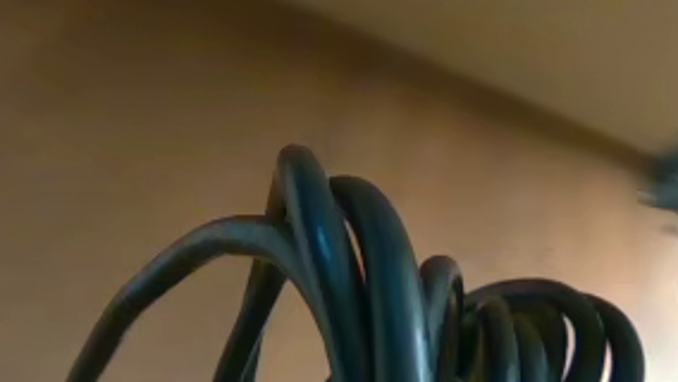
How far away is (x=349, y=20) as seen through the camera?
869 millimetres

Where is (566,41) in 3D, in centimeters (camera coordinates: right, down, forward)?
(24.7, -16.1, 81.2)

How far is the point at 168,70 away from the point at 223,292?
0.825ft

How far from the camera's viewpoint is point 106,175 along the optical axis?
60.1cm

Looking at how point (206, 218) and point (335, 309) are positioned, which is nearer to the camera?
point (335, 309)

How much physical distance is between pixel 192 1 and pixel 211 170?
0.25 meters

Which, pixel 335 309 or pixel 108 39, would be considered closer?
pixel 335 309

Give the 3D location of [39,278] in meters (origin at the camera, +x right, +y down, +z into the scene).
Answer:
(-0.190, 0.055, 0.519)

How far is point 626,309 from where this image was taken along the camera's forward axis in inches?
26.19

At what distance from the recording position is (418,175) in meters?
0.71

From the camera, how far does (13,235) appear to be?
537 millimetres

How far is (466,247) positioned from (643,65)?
0.32m

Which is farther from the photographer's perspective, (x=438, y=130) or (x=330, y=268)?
(x=438, y=130)

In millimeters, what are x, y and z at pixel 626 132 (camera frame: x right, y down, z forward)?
(329, -67, 858)

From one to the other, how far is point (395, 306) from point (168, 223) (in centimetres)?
51.7

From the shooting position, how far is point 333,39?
0.84 m

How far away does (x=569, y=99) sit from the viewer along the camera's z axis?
0.85 m

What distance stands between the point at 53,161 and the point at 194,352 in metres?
0.19

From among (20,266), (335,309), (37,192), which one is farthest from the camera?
(37,192)

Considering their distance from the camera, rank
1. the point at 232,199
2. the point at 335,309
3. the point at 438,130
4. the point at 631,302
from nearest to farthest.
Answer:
the point at 335,309 < the point at 232,199 < the point at 631,302 < the point at 438,130

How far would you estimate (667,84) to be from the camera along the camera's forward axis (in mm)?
811

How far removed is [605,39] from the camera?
0.80 m

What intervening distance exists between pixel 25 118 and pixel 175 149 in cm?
11.4
